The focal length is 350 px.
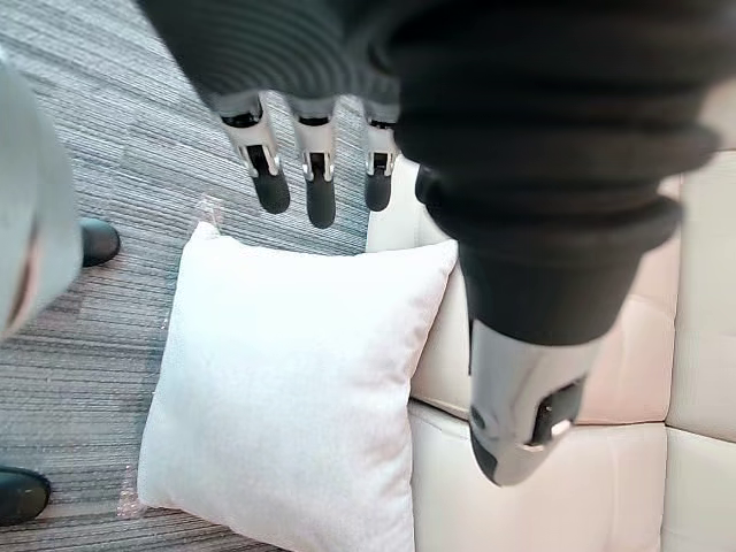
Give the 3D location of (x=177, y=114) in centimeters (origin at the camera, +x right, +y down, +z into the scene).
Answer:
(-31.2, -26.8, 55.5)

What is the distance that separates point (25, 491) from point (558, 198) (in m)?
0.642

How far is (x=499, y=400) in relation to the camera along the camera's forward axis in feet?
0.270

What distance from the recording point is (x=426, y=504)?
39.4 cm

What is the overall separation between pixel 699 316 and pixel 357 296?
0.733 m

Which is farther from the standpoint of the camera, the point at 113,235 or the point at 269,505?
the point at 113,235

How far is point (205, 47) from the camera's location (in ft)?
0.217

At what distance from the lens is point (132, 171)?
20.41 inches

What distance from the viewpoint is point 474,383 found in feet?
0.285

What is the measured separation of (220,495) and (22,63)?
0.612 meters

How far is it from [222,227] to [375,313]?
350mm

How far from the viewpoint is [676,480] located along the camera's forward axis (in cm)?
65.6

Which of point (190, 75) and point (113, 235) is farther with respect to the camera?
point (113, 235)

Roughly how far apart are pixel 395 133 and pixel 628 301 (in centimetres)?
60.7

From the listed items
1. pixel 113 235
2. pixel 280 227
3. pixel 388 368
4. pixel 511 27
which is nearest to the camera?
pixel 511 27

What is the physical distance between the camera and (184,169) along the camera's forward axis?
557 mm

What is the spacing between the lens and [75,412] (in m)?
0.467

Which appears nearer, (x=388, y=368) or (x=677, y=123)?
(x=677, y=123)

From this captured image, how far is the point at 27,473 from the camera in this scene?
0.431 metres

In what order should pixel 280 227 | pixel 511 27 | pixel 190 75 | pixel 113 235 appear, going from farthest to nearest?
pixel 280 227, pixel 113 235, pixel 190 75, pixel 511 27

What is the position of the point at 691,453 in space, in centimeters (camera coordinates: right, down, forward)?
(60.5, 32.5, 65.4)

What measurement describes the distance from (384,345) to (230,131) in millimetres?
281

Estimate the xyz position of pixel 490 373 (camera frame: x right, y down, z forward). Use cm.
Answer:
(2.7, 2.0, 8.0)
